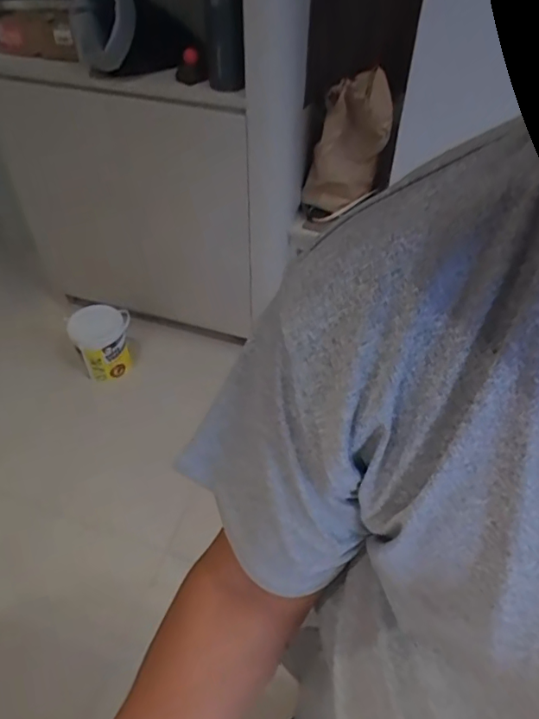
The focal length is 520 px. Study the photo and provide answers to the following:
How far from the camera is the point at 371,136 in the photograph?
4.590ft

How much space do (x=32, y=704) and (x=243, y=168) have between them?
1421 millimetres

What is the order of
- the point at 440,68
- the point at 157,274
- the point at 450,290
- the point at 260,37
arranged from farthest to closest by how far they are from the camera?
1. the point at 157,274
2. the point at 440,68
3. the point at 260,37
4. the point at 450,290

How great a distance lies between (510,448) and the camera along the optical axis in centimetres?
19.2

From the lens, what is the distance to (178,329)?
181.5 cm

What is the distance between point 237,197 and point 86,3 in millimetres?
557

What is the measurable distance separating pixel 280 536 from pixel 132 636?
4.456 ft

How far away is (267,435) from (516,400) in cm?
12.7

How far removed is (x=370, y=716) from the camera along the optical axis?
32.8 cm

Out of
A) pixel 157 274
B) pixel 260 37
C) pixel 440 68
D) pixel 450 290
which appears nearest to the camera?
pixel 450 290

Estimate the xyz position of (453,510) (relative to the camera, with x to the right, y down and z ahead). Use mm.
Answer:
(75, 61, 213)

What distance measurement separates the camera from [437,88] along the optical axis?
133.9 cm

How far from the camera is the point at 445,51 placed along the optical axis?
1.276 meters

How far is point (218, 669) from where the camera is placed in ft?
1.161

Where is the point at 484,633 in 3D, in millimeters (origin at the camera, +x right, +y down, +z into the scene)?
(94, 120, 229)

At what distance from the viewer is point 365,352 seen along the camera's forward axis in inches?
8.17

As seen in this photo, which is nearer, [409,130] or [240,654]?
[240,654]

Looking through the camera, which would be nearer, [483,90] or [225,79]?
[225,79]

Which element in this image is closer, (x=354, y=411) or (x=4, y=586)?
(x=354, y=411)

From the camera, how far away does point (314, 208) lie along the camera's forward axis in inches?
58.87

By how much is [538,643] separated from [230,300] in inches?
57.17

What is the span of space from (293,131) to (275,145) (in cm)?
6.8

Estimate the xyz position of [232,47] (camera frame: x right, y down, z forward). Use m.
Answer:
(-0.079, -0.671, 1.126)
